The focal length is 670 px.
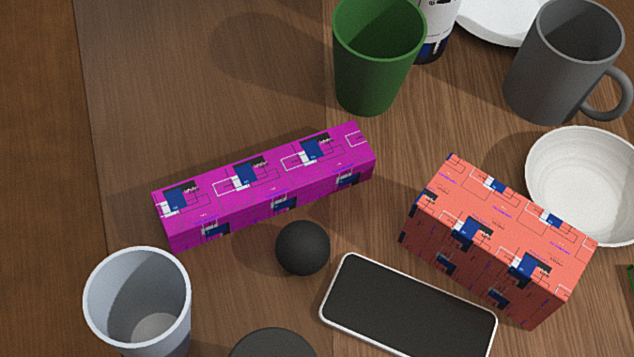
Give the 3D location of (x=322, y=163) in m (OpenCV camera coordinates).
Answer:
(0.005, -0.013, 0.596)

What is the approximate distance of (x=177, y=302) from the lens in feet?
1.719

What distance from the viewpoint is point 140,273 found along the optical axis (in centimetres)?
49.6

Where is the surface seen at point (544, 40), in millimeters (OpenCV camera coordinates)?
(206, -124, 606)

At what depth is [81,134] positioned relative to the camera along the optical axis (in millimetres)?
1663

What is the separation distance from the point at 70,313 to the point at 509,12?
3.692 ft

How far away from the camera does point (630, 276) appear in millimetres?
604

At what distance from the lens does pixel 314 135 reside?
0.610 meters

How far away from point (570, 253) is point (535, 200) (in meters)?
0.082

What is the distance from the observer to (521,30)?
2.425 ft

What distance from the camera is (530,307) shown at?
544mm

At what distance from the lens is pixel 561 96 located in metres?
0.638

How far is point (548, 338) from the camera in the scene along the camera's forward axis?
0.571m

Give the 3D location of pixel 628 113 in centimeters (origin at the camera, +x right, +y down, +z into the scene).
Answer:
(32.5, -6.8, 69.9)

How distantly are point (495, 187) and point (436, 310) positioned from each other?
116 millimetres
